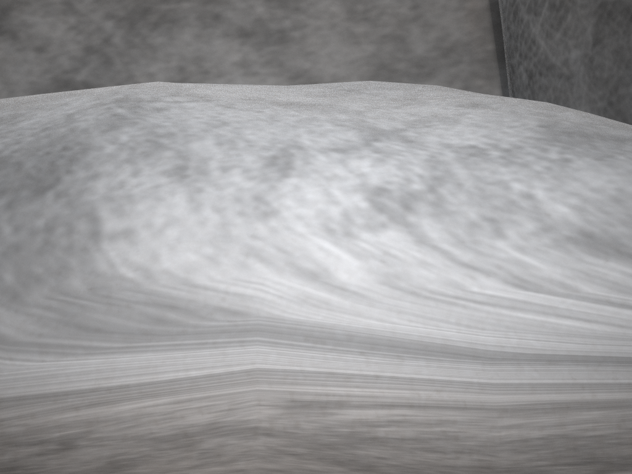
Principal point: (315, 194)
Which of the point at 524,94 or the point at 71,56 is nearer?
the point at 524,94

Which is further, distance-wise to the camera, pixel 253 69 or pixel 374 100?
pixel 253 69

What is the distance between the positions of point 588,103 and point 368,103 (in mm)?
172

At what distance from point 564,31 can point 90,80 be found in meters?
0.36

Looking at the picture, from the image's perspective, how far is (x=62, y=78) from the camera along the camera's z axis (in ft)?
1.46

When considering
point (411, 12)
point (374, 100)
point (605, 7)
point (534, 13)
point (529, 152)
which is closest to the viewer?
point (529, 152)

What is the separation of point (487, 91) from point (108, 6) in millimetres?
313

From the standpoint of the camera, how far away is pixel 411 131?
0.21m

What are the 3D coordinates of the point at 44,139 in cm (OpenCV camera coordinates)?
(-10, -2, 19)

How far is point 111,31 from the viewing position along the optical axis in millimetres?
444

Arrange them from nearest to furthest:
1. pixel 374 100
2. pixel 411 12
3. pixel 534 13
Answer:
pixel 374 100, pixel 534 13, pixel 411 12

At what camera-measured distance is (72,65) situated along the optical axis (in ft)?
1.46

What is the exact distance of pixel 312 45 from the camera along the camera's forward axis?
437mm

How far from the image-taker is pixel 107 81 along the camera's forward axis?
44 centimetres

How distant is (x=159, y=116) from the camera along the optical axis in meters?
0.20

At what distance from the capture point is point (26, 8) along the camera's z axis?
45cm

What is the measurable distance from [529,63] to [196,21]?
26cm

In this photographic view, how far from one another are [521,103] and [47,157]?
0.19 m

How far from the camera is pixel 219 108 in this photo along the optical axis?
22 cm

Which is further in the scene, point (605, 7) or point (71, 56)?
point (71, 56)

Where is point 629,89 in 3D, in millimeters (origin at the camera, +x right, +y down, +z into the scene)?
(183, -61, 318)

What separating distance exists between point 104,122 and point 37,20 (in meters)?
0.31

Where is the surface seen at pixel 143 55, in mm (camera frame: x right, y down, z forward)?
(-140, -113, 443)
